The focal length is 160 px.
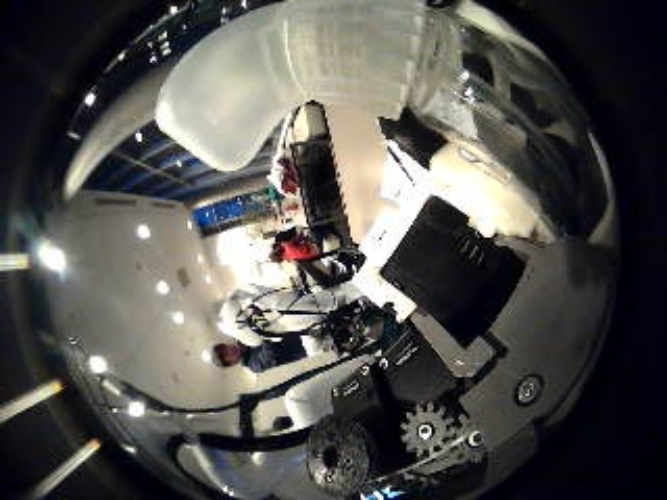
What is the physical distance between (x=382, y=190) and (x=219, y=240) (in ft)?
23.769

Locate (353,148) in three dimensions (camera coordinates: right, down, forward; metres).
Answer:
(0.096, -0.411, 0.597)

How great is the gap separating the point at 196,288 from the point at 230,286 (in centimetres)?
176.4

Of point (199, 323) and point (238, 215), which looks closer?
point (199, 323)

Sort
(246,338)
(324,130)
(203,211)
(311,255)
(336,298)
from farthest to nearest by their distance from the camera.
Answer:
(203,211) → (311,255) → (324,130) → (336,298) → (246,338)

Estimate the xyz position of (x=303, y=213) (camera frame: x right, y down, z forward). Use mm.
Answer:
(-295, -354, 1674)

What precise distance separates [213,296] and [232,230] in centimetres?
286.7

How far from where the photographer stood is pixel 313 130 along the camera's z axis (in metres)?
1.704

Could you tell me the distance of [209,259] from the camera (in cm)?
567.4

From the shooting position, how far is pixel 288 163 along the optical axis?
162.2 cm

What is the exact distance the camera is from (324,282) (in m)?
0.950

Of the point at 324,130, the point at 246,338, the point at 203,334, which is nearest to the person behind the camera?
the point at 246,338

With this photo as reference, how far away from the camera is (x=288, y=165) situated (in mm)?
1617

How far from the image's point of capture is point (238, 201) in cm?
629.8

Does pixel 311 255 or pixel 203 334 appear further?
pixel 203 334

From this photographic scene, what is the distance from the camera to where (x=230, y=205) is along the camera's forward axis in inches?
243.71

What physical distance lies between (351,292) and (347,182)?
515 millimetres

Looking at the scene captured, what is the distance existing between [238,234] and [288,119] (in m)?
5.338

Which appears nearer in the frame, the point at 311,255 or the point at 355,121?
the point at 355,121

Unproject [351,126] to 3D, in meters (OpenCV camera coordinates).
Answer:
(0.086, -0.498, 0.551)

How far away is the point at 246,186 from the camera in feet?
18.303

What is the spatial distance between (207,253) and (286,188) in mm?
6305

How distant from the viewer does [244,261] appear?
613.7cm
